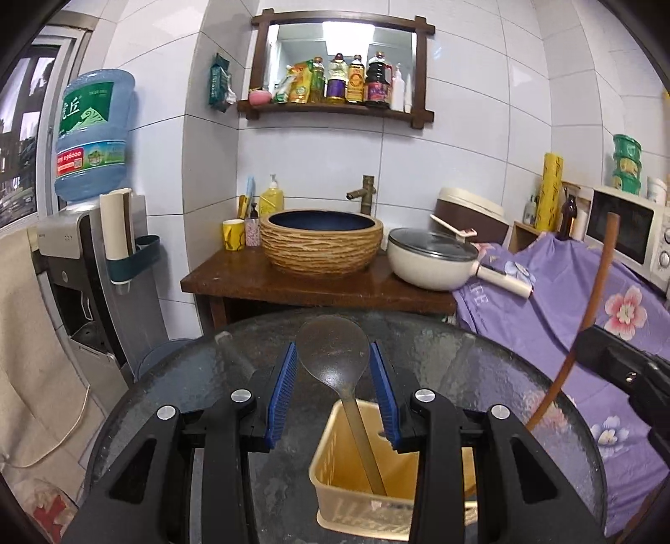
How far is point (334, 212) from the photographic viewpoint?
0.92 m

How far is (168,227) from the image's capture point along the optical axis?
25.66 inches

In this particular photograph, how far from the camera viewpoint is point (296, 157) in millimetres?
934

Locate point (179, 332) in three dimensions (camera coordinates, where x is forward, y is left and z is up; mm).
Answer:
(813, 574, -189)

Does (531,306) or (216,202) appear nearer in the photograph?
(531,306)

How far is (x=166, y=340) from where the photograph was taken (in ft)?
2.66

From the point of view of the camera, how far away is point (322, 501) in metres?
0.12

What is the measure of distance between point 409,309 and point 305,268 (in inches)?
11.71

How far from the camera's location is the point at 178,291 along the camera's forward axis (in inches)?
29.20

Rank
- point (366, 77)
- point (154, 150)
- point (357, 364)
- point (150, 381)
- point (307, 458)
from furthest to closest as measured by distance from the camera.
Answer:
point (366, 77) > point (154, 150) > point (150, 381) > point (307, 458) > point (357, 364)

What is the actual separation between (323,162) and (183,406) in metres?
0.94

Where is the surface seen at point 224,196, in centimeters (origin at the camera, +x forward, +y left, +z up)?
(88.2, 42.1, 32.8)

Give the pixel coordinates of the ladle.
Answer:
(333,356)

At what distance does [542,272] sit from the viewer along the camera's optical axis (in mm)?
692

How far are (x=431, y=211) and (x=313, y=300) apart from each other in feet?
2.21

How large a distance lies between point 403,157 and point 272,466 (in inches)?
41.10

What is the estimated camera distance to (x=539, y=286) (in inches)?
23.80

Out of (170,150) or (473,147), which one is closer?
(170,150)
